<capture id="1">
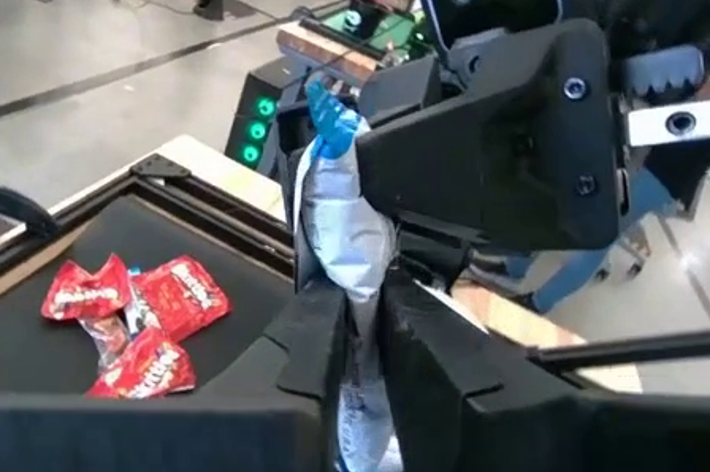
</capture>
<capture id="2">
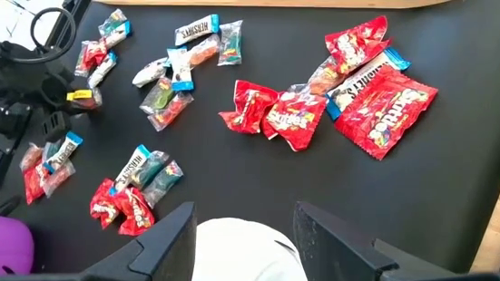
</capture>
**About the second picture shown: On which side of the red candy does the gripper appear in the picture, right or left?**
Left

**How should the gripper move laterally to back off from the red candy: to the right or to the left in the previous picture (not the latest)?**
Right

